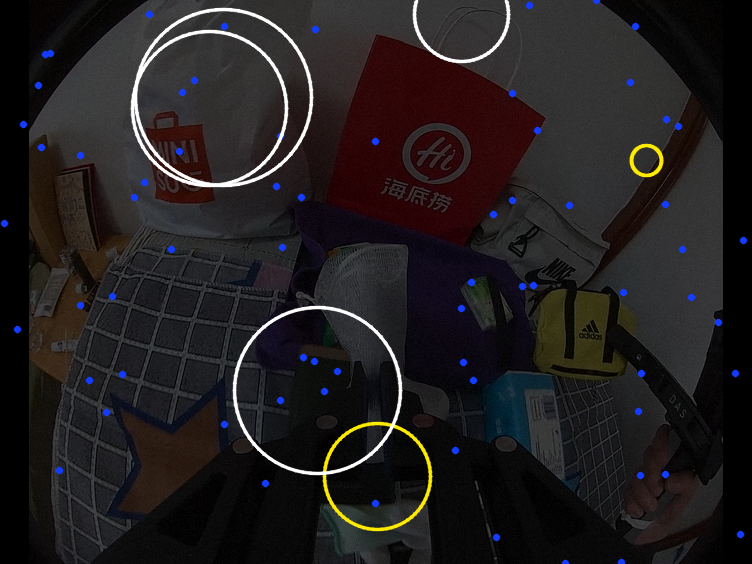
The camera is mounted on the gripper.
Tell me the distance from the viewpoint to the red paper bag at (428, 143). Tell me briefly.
It's roughly 10.6 in from the lens.
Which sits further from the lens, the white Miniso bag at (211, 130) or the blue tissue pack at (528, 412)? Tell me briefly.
The blue tissue pack is farther.
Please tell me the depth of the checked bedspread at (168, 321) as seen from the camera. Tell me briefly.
Approximately 8.7 in.
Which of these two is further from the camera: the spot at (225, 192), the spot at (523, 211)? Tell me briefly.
It would be the spot at (523, 211).
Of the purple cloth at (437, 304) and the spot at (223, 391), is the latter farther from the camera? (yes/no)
no
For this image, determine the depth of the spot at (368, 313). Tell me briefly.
It's about 4.6 in away.
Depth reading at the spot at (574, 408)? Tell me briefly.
Close to 12.8 in.
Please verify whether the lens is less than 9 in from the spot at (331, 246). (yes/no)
no
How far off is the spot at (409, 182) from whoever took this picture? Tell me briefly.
Roughly 12.4 in.
